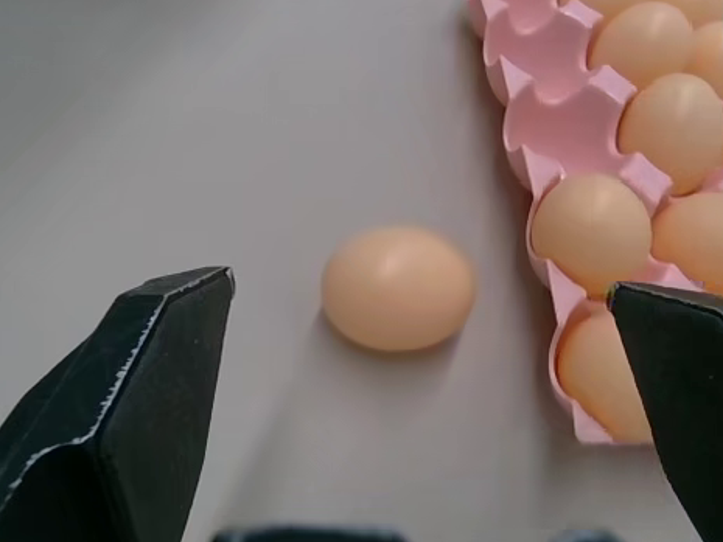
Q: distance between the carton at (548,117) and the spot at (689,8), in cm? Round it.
~11cm
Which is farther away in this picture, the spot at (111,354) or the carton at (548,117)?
the carton at (548,117)
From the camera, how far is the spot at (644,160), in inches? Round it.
~9in
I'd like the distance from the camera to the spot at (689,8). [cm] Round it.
~28cm
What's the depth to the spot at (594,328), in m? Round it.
~0.19m
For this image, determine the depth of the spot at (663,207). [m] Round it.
~0.22m
